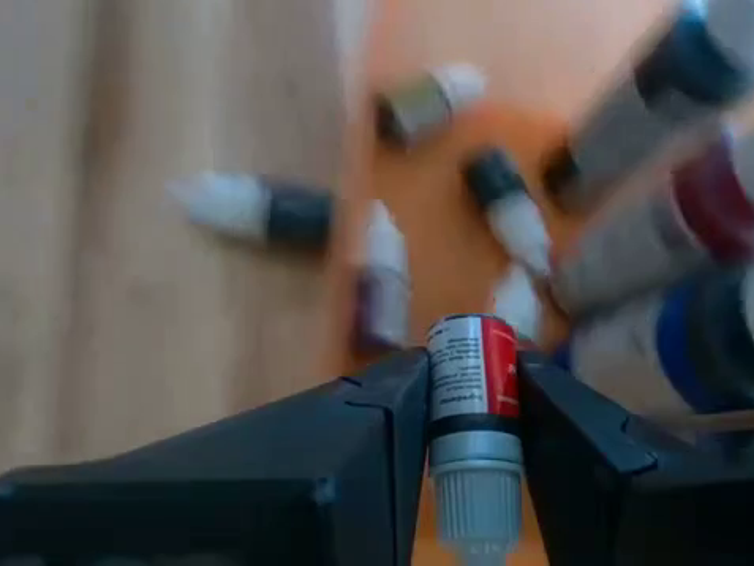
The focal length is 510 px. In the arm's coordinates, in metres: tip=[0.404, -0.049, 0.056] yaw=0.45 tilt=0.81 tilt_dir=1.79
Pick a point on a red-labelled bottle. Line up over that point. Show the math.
Red-labelled bottle: pixel (468, 369)
Where the gripper would land: (476, 370)
Error right in the image ≈ -0.006 m
Error up in the image ≈ -0.004 m
Image right, in the arm's axes = (cos(yaw), sin(yaw)) = (cos(0.45), sin(0.45)) = (0.900, 0.435)
Image up, in the arm's axes = (-sin(yaw), cos(yaw)) = (-0.435, 0.900)
Move = error right × image right + error up × image up = -0.006 × (0.900, 0.435) + (-0.004) × (-0.435, 0.900) = (-0.004, -0.006) m
Goal = tip + move = (0.404, -0.049) + (-0.004, -0.006) = (0.400, -0.055) m
Length of the move = √((-0.004)² + (-0.006)²) = 0.007 m
Lined up already (within 0.02 m)? 0.007 < 0.02, so yes
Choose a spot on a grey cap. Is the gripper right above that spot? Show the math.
Grey cap: pixel (468, 470)
Where the gripper would land: (476, 370)
Error right in the image ≈ -0.007 m
Error up in the image ≈ -0.021 m
Image right, in the arm's axes = (cos(yaw), sin(yaw)) = (cos(0.45), sin(0.45)) = (0.900, 0.435)
Image up, in the arm's axes = (-sin(yaw), cos(yaw)) = (-0.435, 0.900)
Move = error right × image right + error up × image up = -0.007 × (0.900, 0.435) + (-0.021) × (-0.435, 0.900) = (0.003, -0.022) m
Goal = tip + move = (0.404, -0.049) + (0.003, -0.022) = (0.407, -0.071) m
Length of the move = √(0.003² + (-0.022)²) = 0.022 m
Lined up (within 0.02 m)? 0.022 ≥ 0.02, so no
